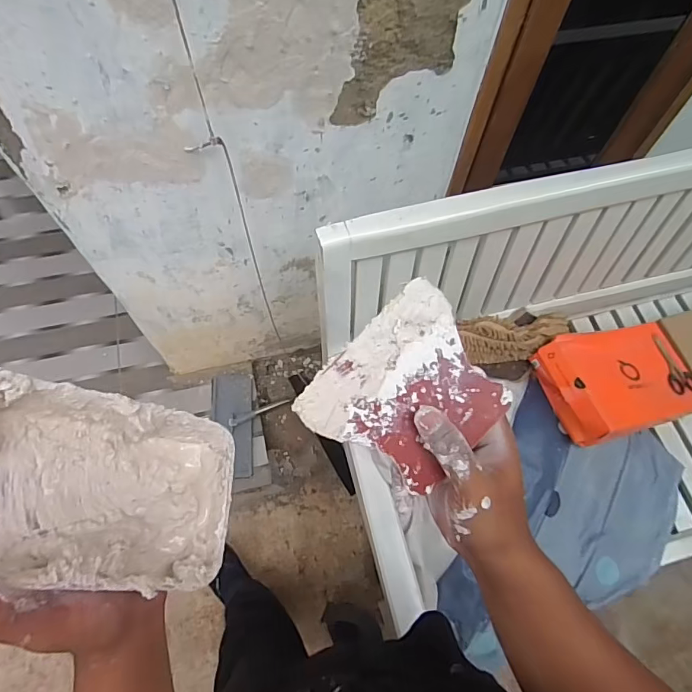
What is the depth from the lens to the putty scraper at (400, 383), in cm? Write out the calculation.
Edge pixels: (307, 428), (443, 293)
Actual span across the view ≈ 12.6 cm
Span in pixels = √((443 − 307)² + (428 − 293)²) = 192 px
Focal length ≈ 460 px
Depth = focal length × actual span / span in pixels = 460 × 12.6 / 192 = 30.2 cm
